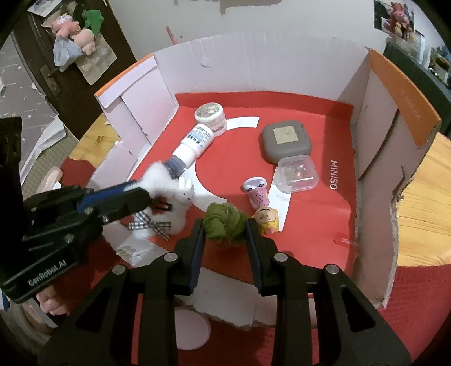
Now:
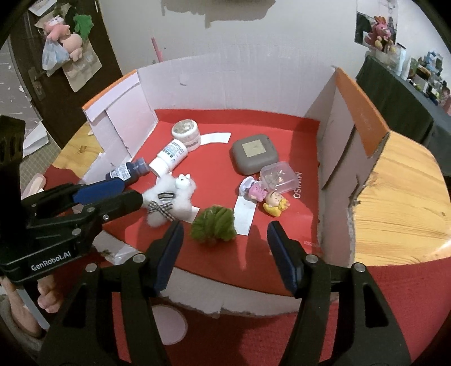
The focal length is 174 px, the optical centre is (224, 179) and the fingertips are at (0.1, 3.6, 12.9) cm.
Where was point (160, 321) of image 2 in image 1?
[182, 326]
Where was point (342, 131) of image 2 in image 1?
[381, 117]
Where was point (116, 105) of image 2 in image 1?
[132, 90]
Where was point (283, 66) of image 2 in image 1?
[313, 46]
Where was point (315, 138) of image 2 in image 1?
[349, 125]
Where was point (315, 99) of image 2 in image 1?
[348, 82]
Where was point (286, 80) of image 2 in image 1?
[317, 60]
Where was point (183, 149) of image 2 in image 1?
[210, 133]
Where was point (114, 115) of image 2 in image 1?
[130, 101]
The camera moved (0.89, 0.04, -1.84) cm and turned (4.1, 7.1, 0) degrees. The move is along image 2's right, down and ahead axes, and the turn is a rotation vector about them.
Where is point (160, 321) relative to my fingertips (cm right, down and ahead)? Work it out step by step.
Same point in image 1: (182, 326)
Lens distortion: large, but it mostly cancels out here
Corrected for the turn = (182, 326) rotated by (-4.1, -7.1, 0) degrees = (155, 356)
Shift in y = 356 - 321 = 35 px
Pixels from centre = 356 - 179 = 177 px
Depth = (focal length * move down - pixels from centre * move ahead) / shift = (174 * 0.04 - 177 * (-1.84)) / 35 = (6.96 - (-325.68)) / 35 = 332.64 / 35 = 9.5 cm
Right of the camera ~ -5.0 cm
Down from the camera ~ 11.2 cm
Offset = (right, down, depth) - fingertips = (-5.0, 11.2, 9.5) - (0.1, 3.6, 12.9) = (-5.1, 7.6, -3.4) cm
Would closing now pinch that exact spot? no
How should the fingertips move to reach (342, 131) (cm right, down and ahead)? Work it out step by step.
Same point in image 1: (381, 117)
Lens distortion: too large to triangulate
Depth ~ 13.3 cm
Right of the camera ~ 11.2 cm
Down from the camera ~ -4.6 cm
Offset = (right, down, depth) - fingertips = (11.2, -4.6, 13.3) - (0.1, 3.6, 12.9) = (11.1, -8.2, 0.4) cm
Would closing now pinch that exact spot? no
